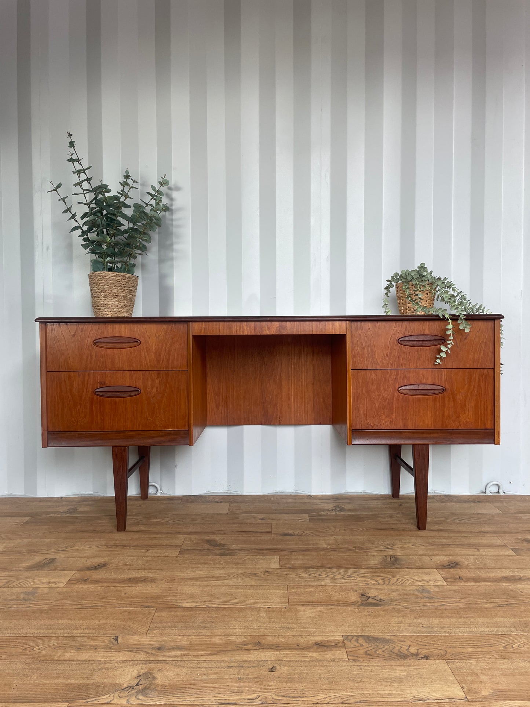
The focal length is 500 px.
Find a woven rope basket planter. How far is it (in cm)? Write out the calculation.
Pixel: (112, 293)
Edge pixels: (88, 282), (134, 302)
Apparent size = √((134 - 88)² + (302 - 282)²) = 50 px
Real size ≈ 17.2 cm
Depth = focal length · real size / apparent size = 500 · 17.2 / 50 = 172.0 cm
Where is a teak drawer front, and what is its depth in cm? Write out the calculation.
Pixel: (422, 348)
Edge pixels: (351, 344), (492, 346)
Apparent size = √((492 - 351)² + (346 - 344)²) = 141 px
Real size ≈ 44.4 cm
Depth = focal length · real size / apparent size = 500 · 44.4 / 141 = 157.4 cm
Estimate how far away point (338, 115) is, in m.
1.95
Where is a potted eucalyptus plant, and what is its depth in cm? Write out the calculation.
Pixel: (112, 233)
Edge pixels: (70, 133), (121, 315)
Apparent size = √((121 - 70)² + (315 - 133)²) = 189 px
Real size ≈ 67.7 cm
Depth = focal length · real size / apparent size = 500 · 67.7 / 189 = 179.1 cm
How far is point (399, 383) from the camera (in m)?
1.57
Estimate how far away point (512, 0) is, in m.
1.93
